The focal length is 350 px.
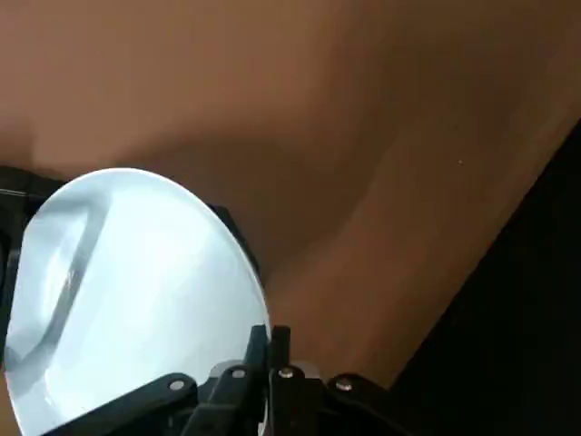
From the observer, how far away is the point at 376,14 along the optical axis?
0.25 metres

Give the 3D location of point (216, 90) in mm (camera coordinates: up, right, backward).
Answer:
(85, -50, -231)

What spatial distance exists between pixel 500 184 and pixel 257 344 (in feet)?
1.35

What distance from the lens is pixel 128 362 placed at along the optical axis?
20.7cm

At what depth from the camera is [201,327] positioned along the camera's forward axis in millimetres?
181

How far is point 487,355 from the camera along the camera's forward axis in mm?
474

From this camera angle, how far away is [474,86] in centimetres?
32.8

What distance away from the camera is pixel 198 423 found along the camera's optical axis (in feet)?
0.26

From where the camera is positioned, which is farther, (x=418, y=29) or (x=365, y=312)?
(x=365, y=312)

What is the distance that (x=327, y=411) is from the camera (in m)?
0.10

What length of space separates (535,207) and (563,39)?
7.81 inches

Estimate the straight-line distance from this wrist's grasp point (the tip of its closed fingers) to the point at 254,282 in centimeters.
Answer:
2.8

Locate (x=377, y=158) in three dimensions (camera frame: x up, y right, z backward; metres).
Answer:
(0.056, 0.078, -0.322)

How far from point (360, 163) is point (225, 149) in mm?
126

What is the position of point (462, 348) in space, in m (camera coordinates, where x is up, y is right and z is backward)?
(-0.185, 0.246, -0.502)

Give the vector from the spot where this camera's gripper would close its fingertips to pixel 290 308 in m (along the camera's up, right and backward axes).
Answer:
(-0.041, 0.008, -0.222)

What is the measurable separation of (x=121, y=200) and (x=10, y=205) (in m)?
0.06

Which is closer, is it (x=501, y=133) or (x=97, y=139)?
(x=97, y=139)

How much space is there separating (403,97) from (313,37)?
10.2 centimetres

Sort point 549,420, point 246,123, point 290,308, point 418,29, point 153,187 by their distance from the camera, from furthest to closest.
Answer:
point 549,420 > point 290,308 > point 418,29 > point 246,123 > point 153,187

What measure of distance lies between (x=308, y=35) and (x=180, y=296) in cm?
18.8

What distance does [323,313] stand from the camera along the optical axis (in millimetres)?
408

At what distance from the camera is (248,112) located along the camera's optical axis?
248 mm

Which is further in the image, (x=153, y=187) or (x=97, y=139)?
(x=97, y=139)

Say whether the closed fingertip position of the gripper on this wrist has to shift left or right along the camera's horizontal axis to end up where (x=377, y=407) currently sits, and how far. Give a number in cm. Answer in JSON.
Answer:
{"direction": "right", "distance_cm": 3.1}

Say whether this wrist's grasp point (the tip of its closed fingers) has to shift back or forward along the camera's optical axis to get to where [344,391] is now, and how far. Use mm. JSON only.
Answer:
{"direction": "back", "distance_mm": 57}

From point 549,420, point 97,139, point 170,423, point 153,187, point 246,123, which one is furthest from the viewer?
point 549,420
